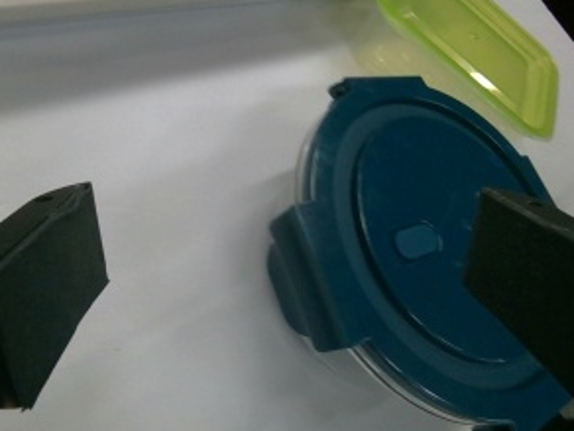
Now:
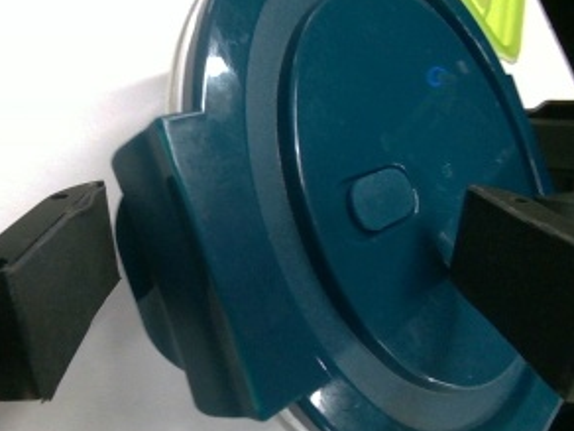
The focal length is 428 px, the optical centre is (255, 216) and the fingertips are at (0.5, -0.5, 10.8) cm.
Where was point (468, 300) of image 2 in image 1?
[483, 305]
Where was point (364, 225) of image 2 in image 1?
[404, 255]
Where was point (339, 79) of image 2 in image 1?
[386, 176]
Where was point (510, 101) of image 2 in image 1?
[526, 177]
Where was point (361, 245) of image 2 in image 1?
[403, 267]
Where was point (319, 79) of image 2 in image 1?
[375, 177]
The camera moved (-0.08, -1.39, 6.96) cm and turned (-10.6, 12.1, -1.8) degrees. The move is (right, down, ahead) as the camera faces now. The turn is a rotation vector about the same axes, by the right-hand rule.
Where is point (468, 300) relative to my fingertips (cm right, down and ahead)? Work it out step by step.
Match in image 1: (483, 305)
Lens distortion: small
With the camera's turn undone = (483, 305) rotated by (10.6, -12.1, 1.8) degrees = (372, 225)
Disparity in x = 372 − 468 = -96 px
Pixels from centre = 372 − 255 = 117 px
Depth = (focal length × move right − pixels from centre × move ahead) / disparity = (428 × (-0.08) − 117 × 6.96) / (-96) = (-34.24 − 814.32) / (-96) = -848.56 / (-96) = 8.8 cm
Right of the camera = (x − centre x) × depth / focal length = (468 − 255) × 8.8 / 428 = 4.4 cm
Down from the camera = (y − centre y) × depth / focal length = (300 − 216) × 8.8 / 428 = 1.7 cm
Offset = (right, down, depth) − fingertips = (4.4, 1.7, 8.8) − (0.5, -0.5, 10.8) = (3.9, 2.2, -2.0) cm
Would closing now pinch that exact spot? maybe
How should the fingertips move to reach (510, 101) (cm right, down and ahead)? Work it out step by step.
Match in image 1: (526, 177)
Lens distortion: small
With the camera's turn undone = (526, 177) rotated by (10.6, -12.1, 1.8) degrees = (421, 110)
Disparity in x = 421 − 510 = -89 px
Pixels from centre = 421 − 255 = 166 px
Depth = (focal length × move right − pixels from centre × move ahead) / disparity = (428 × (-0.08) − 166 × 6.96) / (-89) = (-34.24 − 1155.36) / (-89) = -1189.6 / (-89) = 13.4 cm
Right of the camera = (x − centre x) × depth / focal length = (510 − 255) × 13.4 / 428 = 8.0 cm
Down from the camera = (y − centre y) × depth / focal length = (101 − 216) × 13.4 / 428 = -3.6 cm
Offset = (right, down, depth) − fingertips = (8.0, -3.6, 13.4) − (0.5, -0.5, 10.8) = (7.5, -3.1, 2.6) cm
Would closing now pinch that exact spot? no
